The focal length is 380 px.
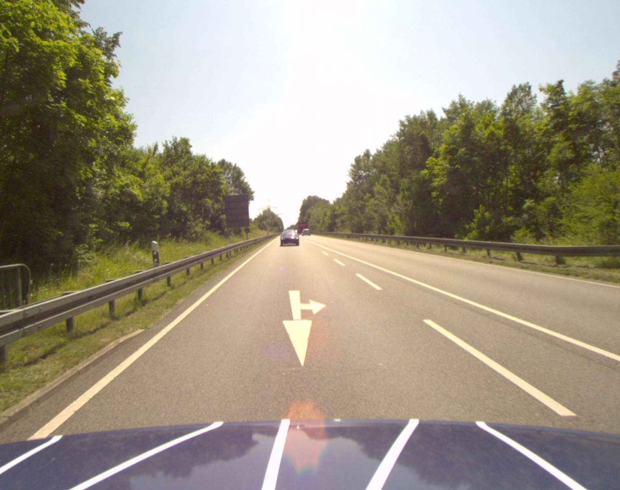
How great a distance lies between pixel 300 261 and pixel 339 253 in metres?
5.70

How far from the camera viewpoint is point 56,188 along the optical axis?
32.6 feet

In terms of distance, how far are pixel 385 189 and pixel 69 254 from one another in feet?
131

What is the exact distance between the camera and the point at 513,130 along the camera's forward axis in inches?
1035

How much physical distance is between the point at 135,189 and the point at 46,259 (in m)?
7.22

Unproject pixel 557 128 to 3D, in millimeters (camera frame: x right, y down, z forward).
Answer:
(14364, -6809, 22955)

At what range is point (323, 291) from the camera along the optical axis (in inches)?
394

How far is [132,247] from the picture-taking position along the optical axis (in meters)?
17.9

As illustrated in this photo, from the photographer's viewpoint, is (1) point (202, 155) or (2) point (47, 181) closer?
(2) point (47, 181)

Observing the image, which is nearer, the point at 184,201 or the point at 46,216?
the point at 46,216

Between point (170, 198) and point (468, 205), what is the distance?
20248mm

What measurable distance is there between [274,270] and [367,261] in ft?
17.8

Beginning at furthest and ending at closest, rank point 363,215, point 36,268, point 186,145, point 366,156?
1. point 366,156
2. point 363,215
3. point 186,145
4. point 36,268

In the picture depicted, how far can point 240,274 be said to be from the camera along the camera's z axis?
13695 mm

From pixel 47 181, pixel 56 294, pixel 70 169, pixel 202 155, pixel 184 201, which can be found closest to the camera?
pixel 56 294

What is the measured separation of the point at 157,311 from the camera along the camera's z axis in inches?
296

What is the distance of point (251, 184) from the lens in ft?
187

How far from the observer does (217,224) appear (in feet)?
133

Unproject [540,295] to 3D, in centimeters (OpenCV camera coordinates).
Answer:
(523, 114, 910)

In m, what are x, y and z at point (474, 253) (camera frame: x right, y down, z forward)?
(8.08, 0.39, 19.38)

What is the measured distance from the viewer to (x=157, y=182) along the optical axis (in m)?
21.4

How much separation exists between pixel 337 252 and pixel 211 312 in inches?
700

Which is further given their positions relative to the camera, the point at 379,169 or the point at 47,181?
the point at 379,169
